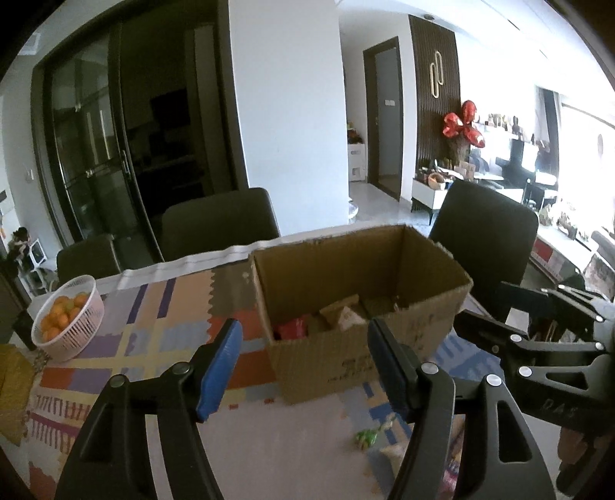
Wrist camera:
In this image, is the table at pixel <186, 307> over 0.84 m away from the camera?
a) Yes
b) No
b
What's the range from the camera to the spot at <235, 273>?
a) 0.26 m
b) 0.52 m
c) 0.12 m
b
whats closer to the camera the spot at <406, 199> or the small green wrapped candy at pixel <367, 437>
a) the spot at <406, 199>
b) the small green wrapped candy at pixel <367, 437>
b
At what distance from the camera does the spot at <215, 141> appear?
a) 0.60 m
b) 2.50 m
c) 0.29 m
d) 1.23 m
d
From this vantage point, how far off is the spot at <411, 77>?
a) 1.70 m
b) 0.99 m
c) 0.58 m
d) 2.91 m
a
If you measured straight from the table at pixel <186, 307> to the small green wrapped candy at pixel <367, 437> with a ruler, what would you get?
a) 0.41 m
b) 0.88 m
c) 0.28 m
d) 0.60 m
a
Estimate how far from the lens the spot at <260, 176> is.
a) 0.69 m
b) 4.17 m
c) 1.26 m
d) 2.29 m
c
